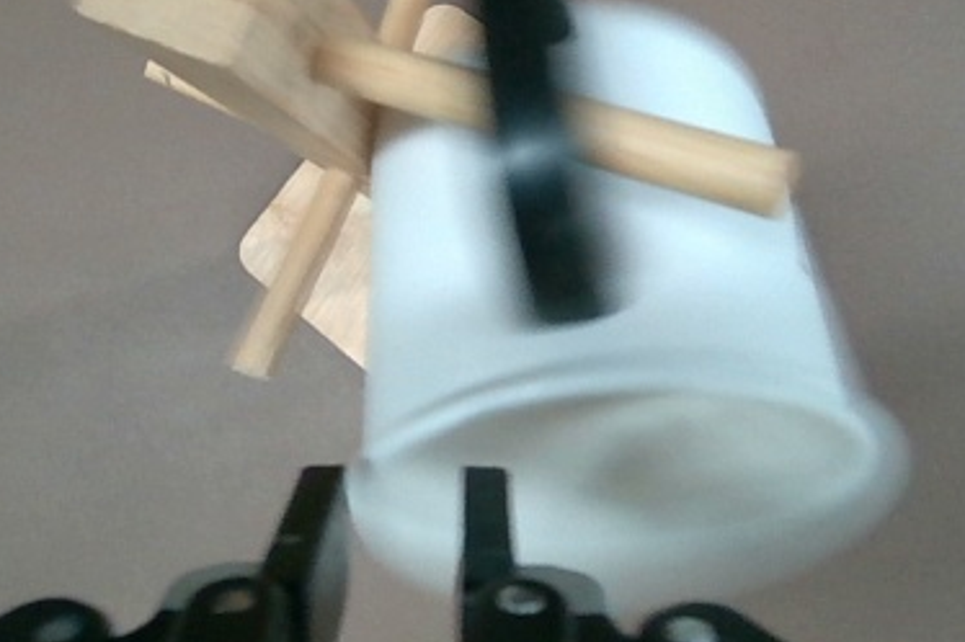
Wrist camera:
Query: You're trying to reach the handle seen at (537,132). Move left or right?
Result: right
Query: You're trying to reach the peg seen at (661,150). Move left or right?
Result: right
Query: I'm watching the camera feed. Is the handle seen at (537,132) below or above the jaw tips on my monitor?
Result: above
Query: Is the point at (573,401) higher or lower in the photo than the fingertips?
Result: higher
